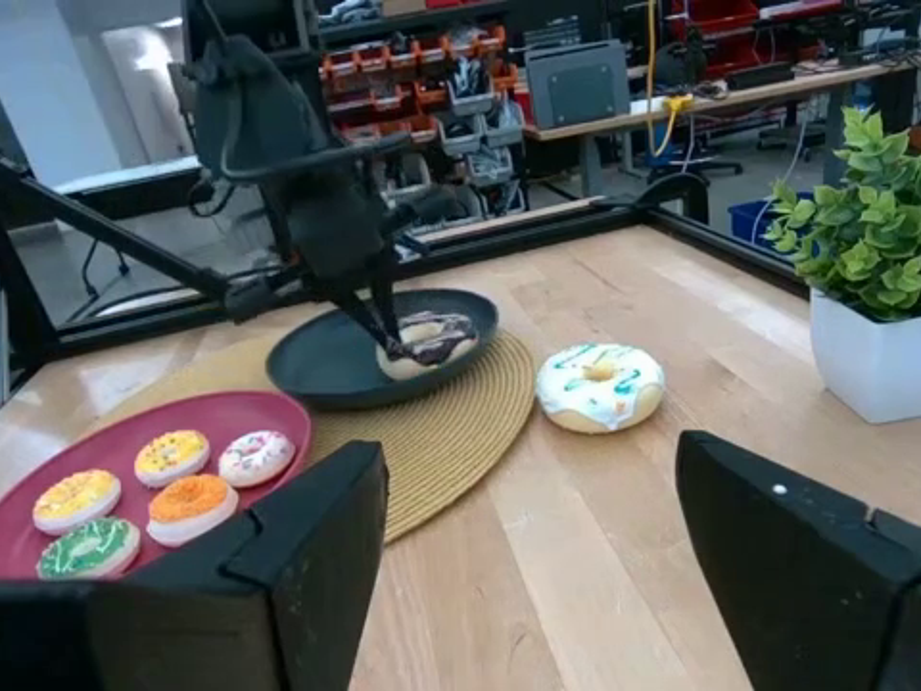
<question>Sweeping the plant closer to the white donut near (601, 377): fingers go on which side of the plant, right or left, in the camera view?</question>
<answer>right</answer>
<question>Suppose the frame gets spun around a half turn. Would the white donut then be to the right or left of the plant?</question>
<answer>right</answer>
